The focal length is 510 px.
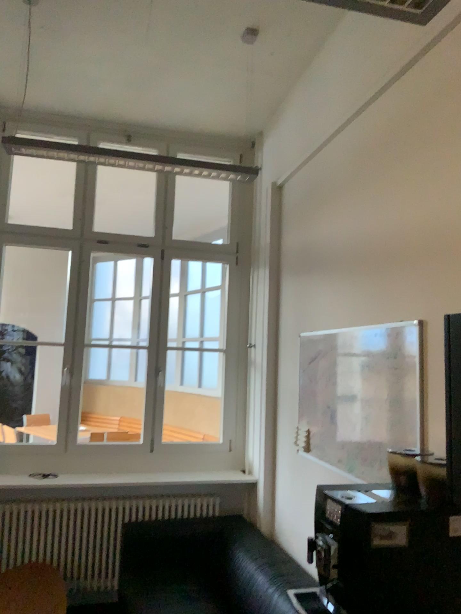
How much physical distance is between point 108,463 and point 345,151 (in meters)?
2.68

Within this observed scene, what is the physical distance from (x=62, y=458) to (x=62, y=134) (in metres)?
2.44

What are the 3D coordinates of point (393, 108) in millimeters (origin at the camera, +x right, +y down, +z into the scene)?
(701, -823, 2184)

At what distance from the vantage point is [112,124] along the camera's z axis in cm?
393

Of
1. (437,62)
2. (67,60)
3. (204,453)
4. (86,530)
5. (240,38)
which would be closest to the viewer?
(437,62)

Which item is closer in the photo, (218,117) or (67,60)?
(67,60)

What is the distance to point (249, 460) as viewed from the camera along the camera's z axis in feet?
12.5

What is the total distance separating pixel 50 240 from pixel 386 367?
275 centimetres

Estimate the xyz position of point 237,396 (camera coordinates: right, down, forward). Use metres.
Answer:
(0.06, 0.76, 4.07)

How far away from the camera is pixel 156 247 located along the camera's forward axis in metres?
4.04

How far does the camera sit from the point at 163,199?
399 centimetres

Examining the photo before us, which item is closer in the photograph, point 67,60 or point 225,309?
point 67,60

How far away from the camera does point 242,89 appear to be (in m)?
3.38

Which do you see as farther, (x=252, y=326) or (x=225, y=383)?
(x=225, y=383)

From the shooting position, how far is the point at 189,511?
12.3ft

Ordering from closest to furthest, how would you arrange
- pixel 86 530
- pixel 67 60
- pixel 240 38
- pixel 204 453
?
pixel 240 38
pixel 67 60
pixel 86 530
pixel 204 453

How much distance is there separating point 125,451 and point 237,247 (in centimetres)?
181

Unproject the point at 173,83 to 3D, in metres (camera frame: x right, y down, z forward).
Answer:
(-0.37, -1.42, 3.34)

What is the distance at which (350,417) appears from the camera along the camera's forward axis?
7.76ft

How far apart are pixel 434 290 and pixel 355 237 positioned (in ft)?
2.19

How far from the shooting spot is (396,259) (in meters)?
2.11

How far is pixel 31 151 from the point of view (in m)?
2.72

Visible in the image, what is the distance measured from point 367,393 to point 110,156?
5.90ft
